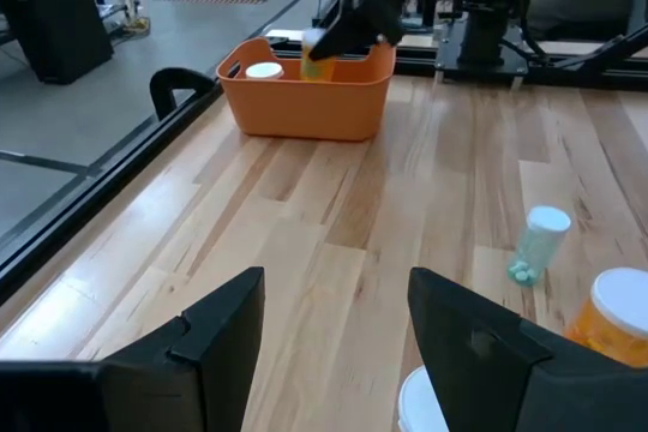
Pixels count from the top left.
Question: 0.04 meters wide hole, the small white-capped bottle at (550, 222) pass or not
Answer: Yes

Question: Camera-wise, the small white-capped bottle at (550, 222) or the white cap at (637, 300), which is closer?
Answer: Closer: the white cap

